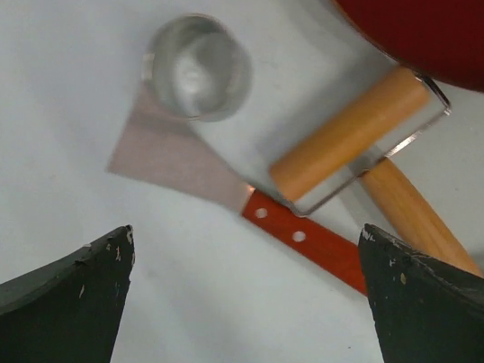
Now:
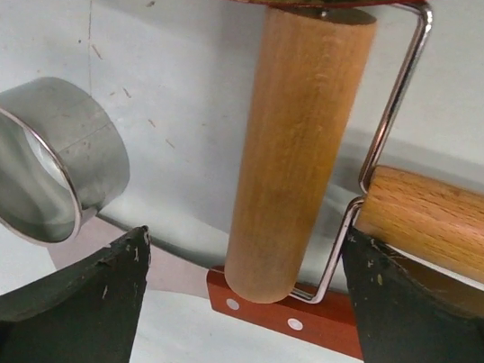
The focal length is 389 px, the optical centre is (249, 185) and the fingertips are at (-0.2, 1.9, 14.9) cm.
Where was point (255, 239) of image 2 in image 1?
[298, 157]
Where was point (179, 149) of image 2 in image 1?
[284, 106]
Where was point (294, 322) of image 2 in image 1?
[299, 234]
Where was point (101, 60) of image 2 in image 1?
[270, 44]
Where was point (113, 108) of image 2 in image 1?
[260, 69]
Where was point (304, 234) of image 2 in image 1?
[329, 170]
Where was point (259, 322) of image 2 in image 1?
[273, 231]
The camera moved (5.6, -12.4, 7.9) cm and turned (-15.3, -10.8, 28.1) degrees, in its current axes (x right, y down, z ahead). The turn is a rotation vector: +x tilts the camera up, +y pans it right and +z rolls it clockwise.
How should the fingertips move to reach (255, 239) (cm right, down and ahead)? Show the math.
Match in image 1: (298, 157)
Lens distortion: small
Without the rotation = (298, 157) rotated by (15.3, 10.8, -28.1) degrees = (330, 7)
Parallax in y = 7 − 239 = -232 px
Pixels from centre = 7 − 185 = -178 px
Depth = (focal length × move down − pixels from centre × move ahead) ÷ parallax = (389 × (-12.4) − (-178) × 7.9) ÷ (-232) = (-4823.6 − (-1406.2)) ÷ (-232) = -3417.4 ÷ (-232) = 14.7 cm
Right of the camera = (x − centre x) × depth ÷ focal length = (255 − 249) × 14.7 ÷ 389 = 0.2 cm
Down from the camera = (y − centre y) × depth ÷ focal length = (239 − 185) × 14.7 ÷ 389 = 2.0 cm
Offset = (right, down, depth) − fingertips = (0.2, 2.0, 14.7) − (-0.2, 1.9, 14.9) = (0.4, 0.1, -0.2) cm
Between the fingers? yes
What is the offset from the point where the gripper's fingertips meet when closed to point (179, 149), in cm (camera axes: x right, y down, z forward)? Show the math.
Match in image 1: (284, 106)
Lens distortion: small
Without the rotation = (284, 106) rotated by (15.3, 10.8, -28.1) degrees = (290, -39)
Parallax in y = -39 − 149 = -188 px
Pixels from centre = -39 − 185 = -224 px
Depth = (focal length × move down − pixels from centre × move ahead) ÷ parallax = (389 × (-12.4) − (-224) × 7.9) ÷ (-188) = (-4823.6 − (-1769.6)) ÷ (-188) = -3054 ÷ (-188) = 16.2 cm
Right of the camera = (x − centre x) × depth ÷ focal length = (179 − 249) × 16.2 ÷ 389 = -2.9 cm
Down from the camera = (y − centre y) × depth ÷ focal length = (149 − 185) × 16.2 ÷ 389 = -1.5 cm
Offset = (right, down, depth) − fingertips = (-2.9, -1.5, 16.2) − (-0.2, 1.9, 14.9) = (-2.7, -3.4, 1.3) cm
Between the fingers? no
